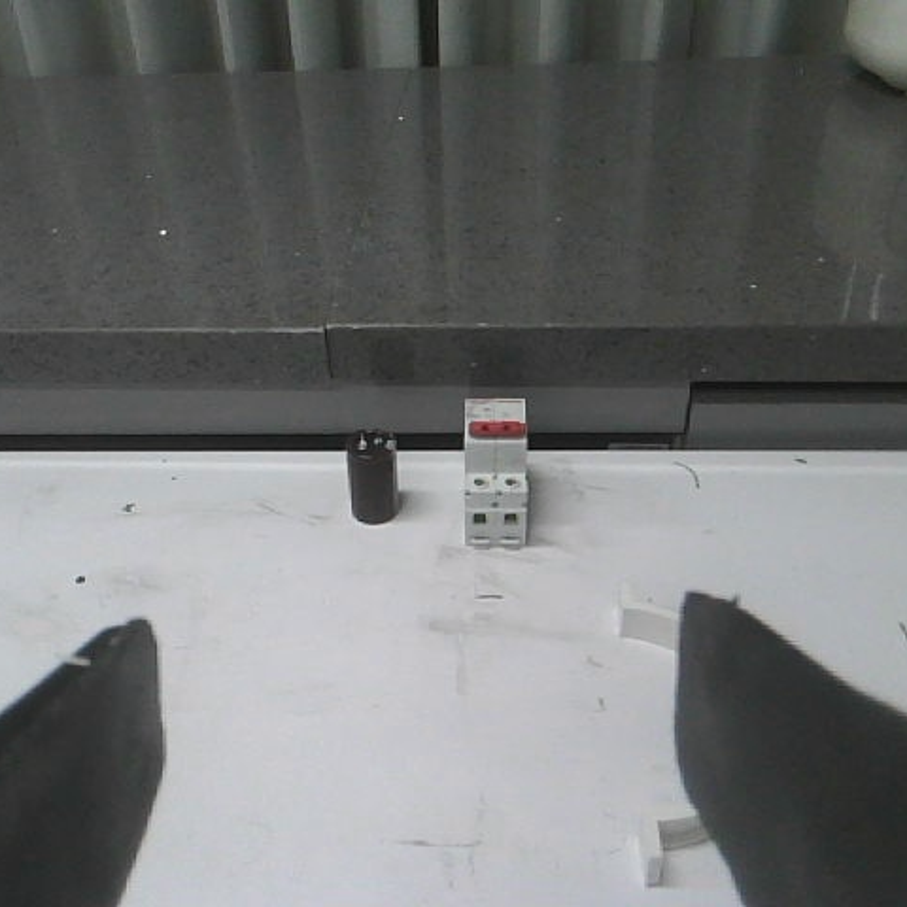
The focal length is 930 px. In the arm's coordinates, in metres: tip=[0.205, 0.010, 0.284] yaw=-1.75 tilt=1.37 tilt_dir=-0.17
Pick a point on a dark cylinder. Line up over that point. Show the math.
Dark cylinder: at (369, 448)
Spot straight below the gripper: below the picture
Gap right in the picture ≈ -0.041 m
Gap up in the picture ≈ 0.371 m
Picture right, in the arm's axes = (cos(yaw), sin(yaw)) = (cos(-1.75), sin(-1.75)) = (-0.178, -0.984)
Picture up, in the arm's axes = (-sin(yaw), cos(yaw)) = (0.984, -0.178)
Move = gap right × picture right + gap up × picture up = -0.041 × (-0.178, -0.984) + 0.371 × (0.984, -0.178) = (0.372, -0.026) m
Goal = tip + move = (0.205, 0.010) + (0.372, -0.026) = (0.577, -0.016) m
Length of the move = √(0.372² + (-0.026)²) = 0.373 m
Lined up before moving (within 0.02 m)? 0.373 ≥ 0.02, so no
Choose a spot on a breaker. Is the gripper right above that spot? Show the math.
Breaker: at (496, 424)
Spot straight below the gripper: below the picture
Gap right in the picture ≈ 0.032 m
Gap up in the picture ≈ 0.356 m
Picture right, in the arm's axes = (cos(yaw), sin(yaw)) = (cos(-1.75), sin(-1.75)) = (-0.178, -0.984)
Picture up, in the arm's axes = (-sin(yaw), cos(yaw)) = (0.984, -0.178)
Move = gap right × picture right + gap up × picture up = 0.032 × (-0.178, -0.984) + 0.356 × (0.984, -0.178) = (0.345, -0.095) m
Goal = tip + move = (0.205, 0.010) + (0.345, -0.095) = (0.550, -0.085) m
Length of the move = √(0.345² + (-0.095)²) = 0.358 m
Lined up (within 0.02 m)? 0.358 ≥ 0.02, so no
